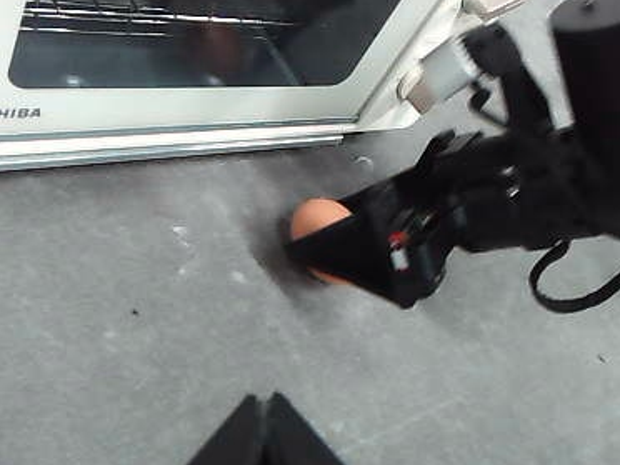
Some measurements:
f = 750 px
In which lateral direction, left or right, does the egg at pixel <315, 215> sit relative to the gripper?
right
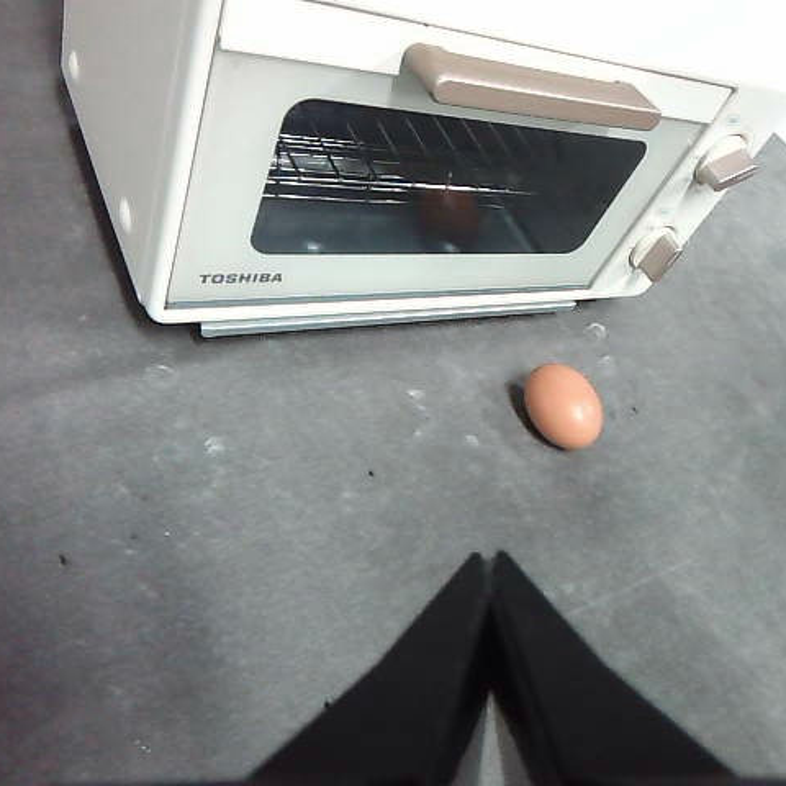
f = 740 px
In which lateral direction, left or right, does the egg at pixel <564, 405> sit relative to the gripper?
right
